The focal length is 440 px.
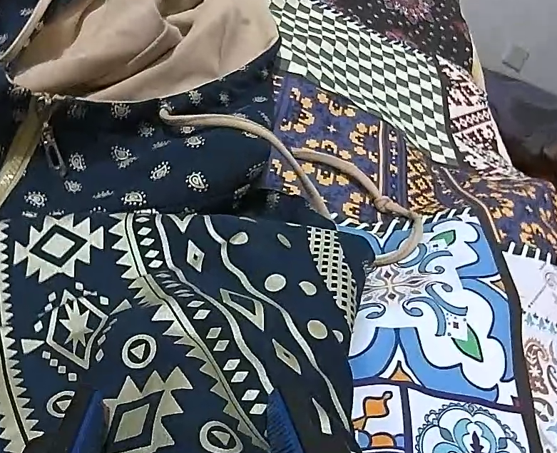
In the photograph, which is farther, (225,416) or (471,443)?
(471,443)

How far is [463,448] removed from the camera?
0.140 metres

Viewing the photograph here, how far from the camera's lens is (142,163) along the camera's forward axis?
223 mm

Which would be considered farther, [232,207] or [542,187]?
[542,187]

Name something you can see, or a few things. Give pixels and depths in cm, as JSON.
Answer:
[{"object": "zipper", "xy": [23, 156], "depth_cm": 21.4}, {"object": "patchwork bedspread", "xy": [444, 320], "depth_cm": 18.9}, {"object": "patterned hoodie", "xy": [123, 277], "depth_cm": 15.5}, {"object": "drawstring", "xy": [347, 170], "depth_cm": 30.5}]

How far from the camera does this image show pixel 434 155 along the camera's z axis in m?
0.389

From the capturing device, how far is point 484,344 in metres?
0.185

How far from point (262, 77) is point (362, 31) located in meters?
0.239

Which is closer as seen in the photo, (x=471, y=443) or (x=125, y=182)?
(x=471, y=443)

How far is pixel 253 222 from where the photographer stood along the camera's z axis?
0.622ft

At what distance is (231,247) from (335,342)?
55 mm

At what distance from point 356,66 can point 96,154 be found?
29.5 centimetres

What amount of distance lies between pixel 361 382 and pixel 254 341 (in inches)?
1.94

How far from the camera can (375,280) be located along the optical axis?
0.227 metres

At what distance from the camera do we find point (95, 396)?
98 millimetres

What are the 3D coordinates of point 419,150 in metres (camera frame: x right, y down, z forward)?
(0.127, -0.069, 0.376)

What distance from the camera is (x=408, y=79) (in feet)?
1.496

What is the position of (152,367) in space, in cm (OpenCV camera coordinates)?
(-3.7, 4.2, 12.2)
